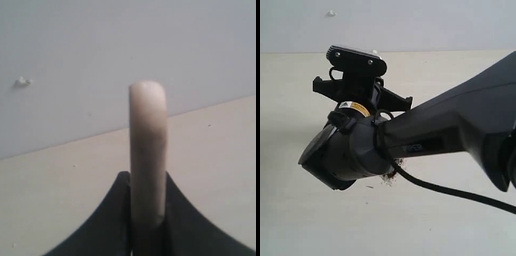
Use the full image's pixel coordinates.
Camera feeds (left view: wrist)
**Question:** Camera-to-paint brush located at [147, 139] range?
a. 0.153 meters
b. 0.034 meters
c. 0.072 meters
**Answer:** c

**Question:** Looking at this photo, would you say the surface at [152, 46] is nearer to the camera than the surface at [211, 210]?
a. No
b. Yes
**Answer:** a

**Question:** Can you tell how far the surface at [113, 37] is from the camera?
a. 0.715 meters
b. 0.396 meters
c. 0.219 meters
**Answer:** b

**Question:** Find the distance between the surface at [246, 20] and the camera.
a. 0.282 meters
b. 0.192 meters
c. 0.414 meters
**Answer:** c

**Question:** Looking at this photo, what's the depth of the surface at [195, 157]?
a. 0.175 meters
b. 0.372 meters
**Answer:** b

